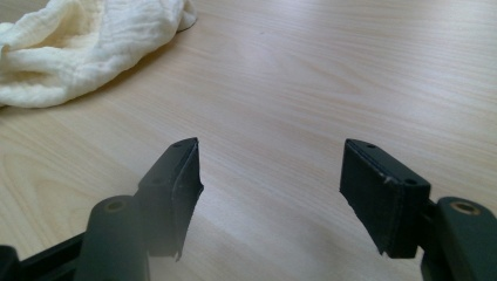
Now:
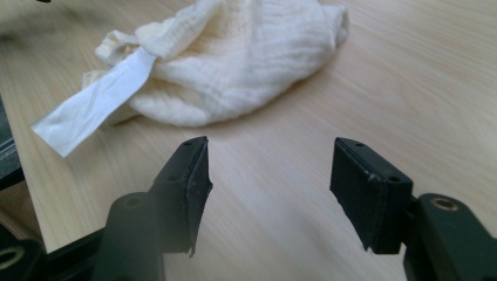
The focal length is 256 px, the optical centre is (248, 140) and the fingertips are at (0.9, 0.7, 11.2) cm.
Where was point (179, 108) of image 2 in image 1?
[39, 90]
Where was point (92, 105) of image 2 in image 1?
out of view
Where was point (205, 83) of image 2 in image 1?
[56, 61]
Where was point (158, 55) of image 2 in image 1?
[5, 43]
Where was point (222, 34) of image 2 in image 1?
[84, 31]
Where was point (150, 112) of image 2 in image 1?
[6, 98]
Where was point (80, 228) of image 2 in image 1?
out of view
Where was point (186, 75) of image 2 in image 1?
[38, 57]
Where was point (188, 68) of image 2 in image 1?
[39, 52]
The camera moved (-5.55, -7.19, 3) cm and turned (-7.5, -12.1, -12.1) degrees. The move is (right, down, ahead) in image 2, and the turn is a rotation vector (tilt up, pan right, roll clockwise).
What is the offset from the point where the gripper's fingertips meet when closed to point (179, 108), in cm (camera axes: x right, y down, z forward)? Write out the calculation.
Match in image 1: (39, 90)
Lens distortion: small
Without the rotation = (39, 90) rotated by (7.5, 12.1, 12.1) degrees = (126, 29)
Parallax in y = 29 − 108 = -79 px
Pixels from centre = 29 − 140 = -111 px
Depth = (focal length × move down − pixels from centre × move ahead) / parallax = (256 × (-7.19) − (-111) × 3) / (-79) = (-1840.64 − (-333)) / (-79) = -1507.64 / (-79) = 19.1 cm
Right of the camera = (x − centre x) × depth / focal length = (179 − 248) × 19.1 / 256 = -5.1 cm
Down from the camera = (y − centre y) × depth / focal length = (108 − 140) × 19.1 / 256 = -2.4 cm
From the fingertips = (right, down, depth) − fingertips = (-5.1, -2.4, 19.1) − (0.9, 0.7, 11.2) = (-6.0, -3.1, 7.9) cm
Would the fingertips close on that exact spot? no
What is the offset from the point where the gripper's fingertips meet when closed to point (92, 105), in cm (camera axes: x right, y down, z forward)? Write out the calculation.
Match in image 1: out of view, so can't triangulate
Estimated depth ≈ 17.7 cm
Right of the camera = (x − centre x) × depth / focal length = (92 − 248) × 17.7 / 256 = -10.8 cm
Down from the camera = (y − centre y) × depth / focal length = (105 − 140) × 17.7 / 256 = -2.4 cm
From the fingertips = (right, down, depth) − fingertips = (-10.8, -2.4, 17.7) − (0.9, 0.7, 11.2) = (-11.7, -3.1, 6.5) cm
Would the fingertips close on that exact spot? no
